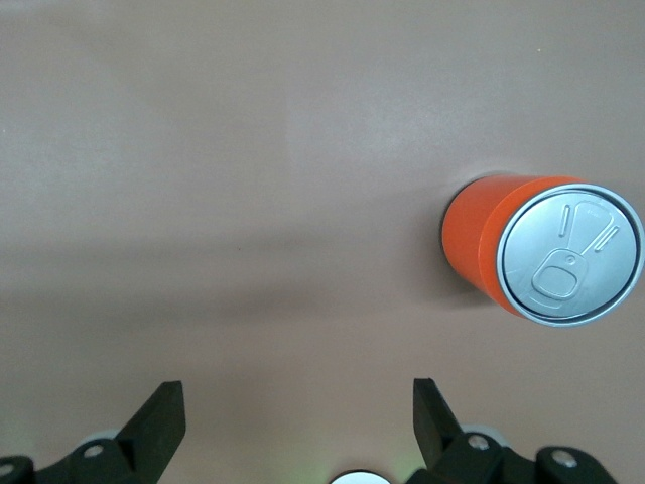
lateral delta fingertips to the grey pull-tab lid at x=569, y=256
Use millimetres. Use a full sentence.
In the left-right direction, the grey pull-tab lid at x=569, y=256 is displaced from the claw by 287 mm right.
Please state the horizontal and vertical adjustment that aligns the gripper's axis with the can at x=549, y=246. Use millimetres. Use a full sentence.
Aligning the claw with the can at x=549, y=246 in the gripper's frame takes 263 mm right and 25 mm up.
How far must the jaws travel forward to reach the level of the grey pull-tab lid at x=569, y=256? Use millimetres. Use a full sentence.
Moving straight along its axis, the tool tip reaches the level of the grey pull-tab lid at x=569, y=256 after 269 mm.
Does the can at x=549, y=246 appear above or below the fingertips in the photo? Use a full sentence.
The can at x=549, y=246 appears above the fingertips in the photo.
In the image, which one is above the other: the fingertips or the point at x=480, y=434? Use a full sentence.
The fingertips appear above the point at x=480, y=434 in the image.
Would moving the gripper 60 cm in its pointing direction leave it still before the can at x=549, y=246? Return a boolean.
False
